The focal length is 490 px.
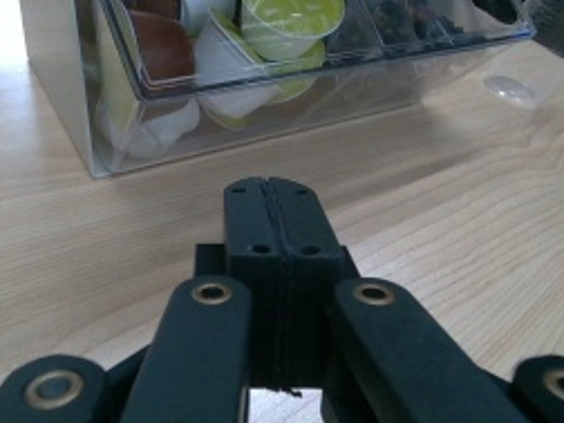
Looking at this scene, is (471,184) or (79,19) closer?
(79,19)

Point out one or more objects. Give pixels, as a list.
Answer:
- clear organizer box (285, 92)

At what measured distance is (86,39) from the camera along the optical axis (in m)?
0.206

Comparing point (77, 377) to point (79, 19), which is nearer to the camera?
point (77, 377)

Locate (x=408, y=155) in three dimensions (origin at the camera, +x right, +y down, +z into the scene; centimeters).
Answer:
(8.3, -3.7, 33.5)

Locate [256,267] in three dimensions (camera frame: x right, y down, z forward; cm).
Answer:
(-0.5, 1.0, 8.6)

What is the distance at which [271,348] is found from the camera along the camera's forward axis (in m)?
0.089

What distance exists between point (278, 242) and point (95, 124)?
17.3cm

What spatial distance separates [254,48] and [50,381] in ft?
0.681

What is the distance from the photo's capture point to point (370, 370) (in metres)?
0.065

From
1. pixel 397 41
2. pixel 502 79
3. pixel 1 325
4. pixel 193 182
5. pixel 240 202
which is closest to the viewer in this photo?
pixel 240 202

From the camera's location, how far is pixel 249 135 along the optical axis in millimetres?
288

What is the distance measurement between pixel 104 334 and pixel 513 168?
0.295m

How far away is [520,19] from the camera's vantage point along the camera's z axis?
31.9 centimetres

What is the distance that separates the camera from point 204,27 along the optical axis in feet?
0.737

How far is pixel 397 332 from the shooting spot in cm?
7.0

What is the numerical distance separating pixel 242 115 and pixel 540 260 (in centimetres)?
19.1

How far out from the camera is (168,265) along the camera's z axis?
0.738 ft
